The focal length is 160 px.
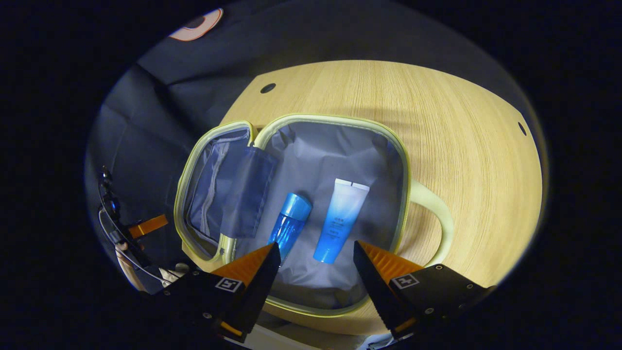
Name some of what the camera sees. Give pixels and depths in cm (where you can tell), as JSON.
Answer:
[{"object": "suitcase", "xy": [311, 145], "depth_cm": 25.9}, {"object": "tube", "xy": [341, 219], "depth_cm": 19.8}, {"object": "blue bottle", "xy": [289, 224], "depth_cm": 20.6}, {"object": "desk", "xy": [466, 160]}]

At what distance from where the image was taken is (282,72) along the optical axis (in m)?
0.407

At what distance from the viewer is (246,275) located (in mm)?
81

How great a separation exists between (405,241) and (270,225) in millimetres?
212

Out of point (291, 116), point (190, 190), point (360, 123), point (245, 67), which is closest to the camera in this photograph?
point (360, 123)

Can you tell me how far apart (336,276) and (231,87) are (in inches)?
29.95

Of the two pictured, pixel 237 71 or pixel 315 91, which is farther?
pixel 237 71

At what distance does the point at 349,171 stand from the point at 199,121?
0.674 metres

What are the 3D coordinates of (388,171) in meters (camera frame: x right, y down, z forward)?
(0.105, -0.012, 0.197)

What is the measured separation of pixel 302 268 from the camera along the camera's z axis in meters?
0.204

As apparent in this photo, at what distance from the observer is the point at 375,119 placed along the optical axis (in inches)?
9.94

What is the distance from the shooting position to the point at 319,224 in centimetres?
21.9

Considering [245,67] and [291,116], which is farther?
[245,67]

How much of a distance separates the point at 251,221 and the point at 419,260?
0.892 ft

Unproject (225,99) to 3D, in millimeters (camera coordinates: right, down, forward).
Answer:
(-380, -398, 527)

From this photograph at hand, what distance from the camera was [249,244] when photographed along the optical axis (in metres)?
0.219

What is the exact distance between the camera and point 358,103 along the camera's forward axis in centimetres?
27.4

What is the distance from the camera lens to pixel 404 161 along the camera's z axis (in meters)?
0.150
